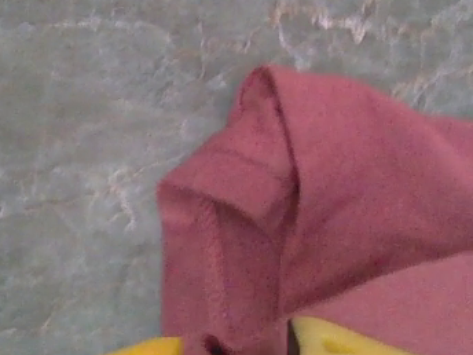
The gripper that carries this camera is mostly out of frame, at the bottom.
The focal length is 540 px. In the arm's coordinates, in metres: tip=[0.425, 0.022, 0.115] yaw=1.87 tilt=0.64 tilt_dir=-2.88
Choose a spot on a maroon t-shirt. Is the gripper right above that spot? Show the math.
Maroon t-shirt: at (414, 230)
Going straight down, the gripper lands at: (230, 302)
Offset right in the picture ≈ 0.062 m
Offset up in the picture ≈ 0.023 m
Picture right, in the arm's axes = (cos(yaw), sin(yaw)) = (cos(1.87), sin(1.87)) = (-0.295, 0.956)
Picture up, in the arm's axes = (-sin(yaw), cos(yaw)) = (-0.956, -0.295)
Move = offset right · picture right + offset up · picture up = 0.062 · (-0.295, 0.956) + 0.023 · (-0.956, -0.295) = (-0.040, 0.052) m
New position = tip + move = (0.425, 0.022) + (-0.040, 0.052) = (0.385, 0.074) m
Distance to move = √((-0.040)² + 0.052²) = 0.066 m
Lined up (within 0.02 m)? 0.066 ≥ 0.02, so no
